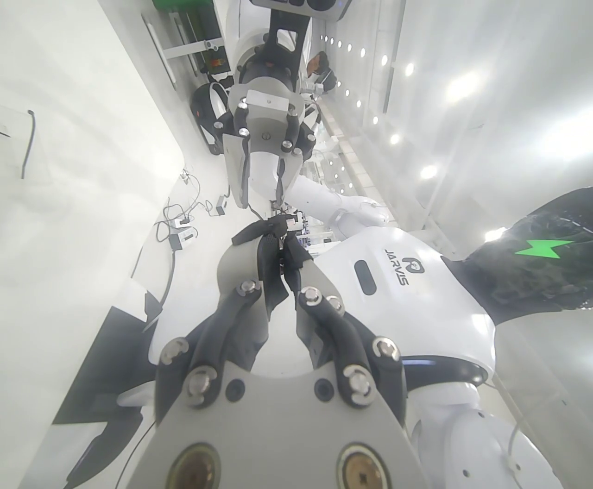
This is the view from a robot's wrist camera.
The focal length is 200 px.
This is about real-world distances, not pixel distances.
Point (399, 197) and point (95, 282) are 620 cm apart.
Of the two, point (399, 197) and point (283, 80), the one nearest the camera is point (283, 80).
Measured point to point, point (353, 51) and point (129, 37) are 645 cm apart.
